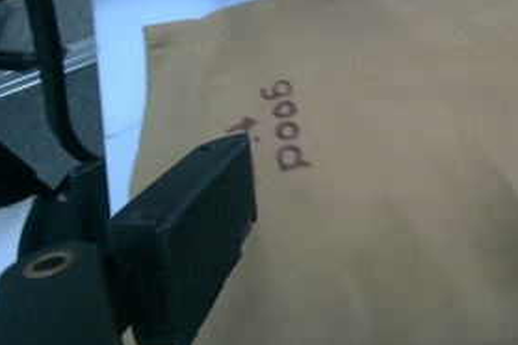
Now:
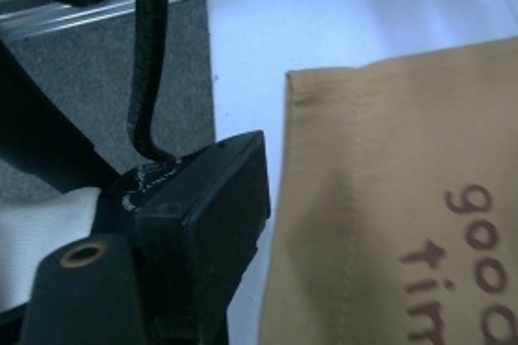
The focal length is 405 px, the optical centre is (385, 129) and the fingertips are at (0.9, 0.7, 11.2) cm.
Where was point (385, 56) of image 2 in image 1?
[217, 8]
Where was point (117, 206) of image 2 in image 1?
[53, 203]
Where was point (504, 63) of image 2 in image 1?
[301, 1]
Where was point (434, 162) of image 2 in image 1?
[253, 70]
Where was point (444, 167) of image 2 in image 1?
[259, 73]
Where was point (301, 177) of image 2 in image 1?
[158, 95]
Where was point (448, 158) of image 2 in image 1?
[262, 67]
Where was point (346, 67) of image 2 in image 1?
[189, 19]
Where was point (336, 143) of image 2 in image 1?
[182, 69]
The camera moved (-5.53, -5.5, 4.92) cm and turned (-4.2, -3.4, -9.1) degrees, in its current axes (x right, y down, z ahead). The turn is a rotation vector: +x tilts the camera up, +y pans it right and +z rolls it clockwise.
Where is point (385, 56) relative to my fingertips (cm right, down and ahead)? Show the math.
Match in image 1: (217, 8)
Lens distortion: small
Without the rotation = (217, 8) rotated by (4.2, 3.4, 9.1) degrees = (264, -46)
Parallax in x = 264 − 385 = -121 px
Pixels from centre = 264 − 385 = -121 px
Depth = (focal length × move right − pixels from centre × move ahead) / parallax = (405 × (-5.53) − (-121) × 4.92) / (-121) = (-2239.65 − (-595.32)) / (-121) = -1644.33 / (-121) = 13.6 cm
Right of the camera = (x − centre x) × depth / focal length = (385 − 385) × 13.6 / 405 = 0.0 cm
Down from the camera = (y − centre y) × depth / focal length = (56 − 129) × 13.6 / 405 = -2.5 cm
Offset = (right, down, depth) − fingertips = (0.0, -2.5, 13.6) − (0.9, 0.7, 11.2) = (-0.9, -3.2, 2.4) cm
Between the fingers? no
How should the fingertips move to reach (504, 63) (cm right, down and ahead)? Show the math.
Match in image 1: (301, 1)
Lens distortion: small
Without the rotation = (301, 1) rotated by (4.2, 3.4, 9.1) degrees = (348, -41)
Parallax in x = 348 − 504 = -156 px
Pixels from centre = 348 − 385 = -37 px
Depth = (focal length × move right − pixels from centre × move ahead) / parallax = (405 × (-5.53) − (-37) × 4.92) / (-156) = (-2239.65 − (-182.04)) / (-156) = -2057.61 / (-156) = 13.2 cm
Right of the camera = (x − centre x) × depth / focal length = (504 − 385) × 13.2 / 405 = 3.9 cm
Down from the camera = (y − centre y) × depth / focal length = (63 − 129) × 13.2 / 405 = -2.2 cm
Offset = (right, down, depth) − fingertips = (3.9, -2.2, 13.2) − (0.9, 0.7, 11.2) = (3.0, -2.9, 2.0) cm
Between the fingers? no
